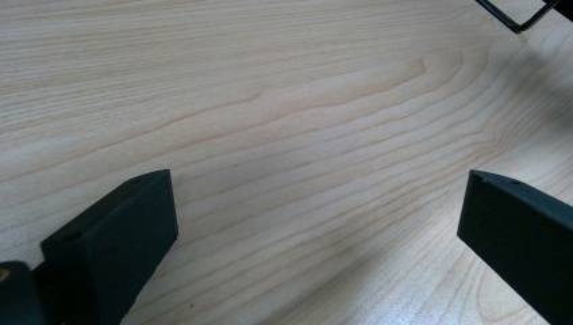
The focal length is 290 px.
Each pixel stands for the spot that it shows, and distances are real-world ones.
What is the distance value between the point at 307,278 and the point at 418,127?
12.8 cm

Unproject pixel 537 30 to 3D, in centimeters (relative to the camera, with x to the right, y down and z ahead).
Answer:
(31.9, -16.8, 37.1)

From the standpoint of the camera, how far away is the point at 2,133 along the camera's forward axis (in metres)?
0.115

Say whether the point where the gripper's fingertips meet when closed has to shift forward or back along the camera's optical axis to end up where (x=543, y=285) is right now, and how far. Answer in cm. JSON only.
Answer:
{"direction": "back", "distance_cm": 4.4}

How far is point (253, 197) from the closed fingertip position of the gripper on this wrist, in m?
0.031

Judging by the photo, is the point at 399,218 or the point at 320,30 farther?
the point at 320,30

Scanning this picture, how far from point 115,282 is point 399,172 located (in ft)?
0.478

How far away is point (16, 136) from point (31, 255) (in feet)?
0.167

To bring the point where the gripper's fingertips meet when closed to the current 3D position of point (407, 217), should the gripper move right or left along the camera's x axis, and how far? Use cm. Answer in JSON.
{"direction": "right", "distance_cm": 5.2}

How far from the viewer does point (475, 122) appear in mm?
216

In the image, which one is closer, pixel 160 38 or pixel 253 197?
pixel 253 197

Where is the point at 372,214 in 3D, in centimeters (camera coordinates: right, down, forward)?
(4.2, 2.6, 14.5)

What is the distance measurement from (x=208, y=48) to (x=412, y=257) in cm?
16.0

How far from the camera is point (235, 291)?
109 mm

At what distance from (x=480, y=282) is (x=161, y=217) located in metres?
0.149

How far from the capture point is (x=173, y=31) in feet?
0.571

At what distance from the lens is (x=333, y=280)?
0.400ft

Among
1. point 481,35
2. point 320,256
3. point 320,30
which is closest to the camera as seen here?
point 320,256

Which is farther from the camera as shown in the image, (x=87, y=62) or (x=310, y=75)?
(x=310, y=75)

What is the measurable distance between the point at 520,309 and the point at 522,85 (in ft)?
0.730

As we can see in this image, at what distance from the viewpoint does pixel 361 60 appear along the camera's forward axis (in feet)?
0.708

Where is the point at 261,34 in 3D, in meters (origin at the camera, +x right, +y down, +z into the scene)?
(-0.017, -0.086, 0.198)

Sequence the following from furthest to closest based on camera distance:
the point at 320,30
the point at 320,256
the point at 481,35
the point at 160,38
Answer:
the point at 481,35, the point at 320,30, the point at 160,38, the point at 320,256

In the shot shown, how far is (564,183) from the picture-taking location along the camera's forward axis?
0.677 ft

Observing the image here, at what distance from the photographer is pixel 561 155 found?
0.226 meters

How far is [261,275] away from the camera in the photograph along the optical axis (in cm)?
11.5

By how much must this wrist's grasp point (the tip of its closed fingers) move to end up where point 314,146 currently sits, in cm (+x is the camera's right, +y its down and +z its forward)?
(0.5, -1.6, 4.4)
